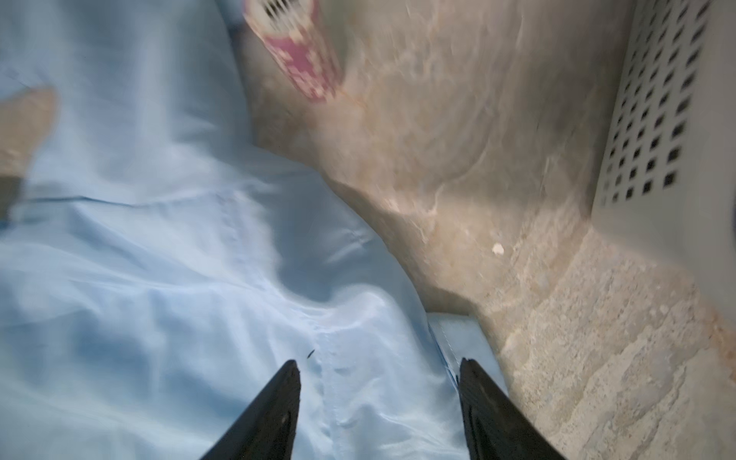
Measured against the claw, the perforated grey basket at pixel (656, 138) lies right.
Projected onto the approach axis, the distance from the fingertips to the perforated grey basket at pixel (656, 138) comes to 71 millimetres.
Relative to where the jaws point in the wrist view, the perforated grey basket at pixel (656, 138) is 66 millimetres up.
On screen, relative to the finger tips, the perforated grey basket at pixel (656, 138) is higher.
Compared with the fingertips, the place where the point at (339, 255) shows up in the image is higher.
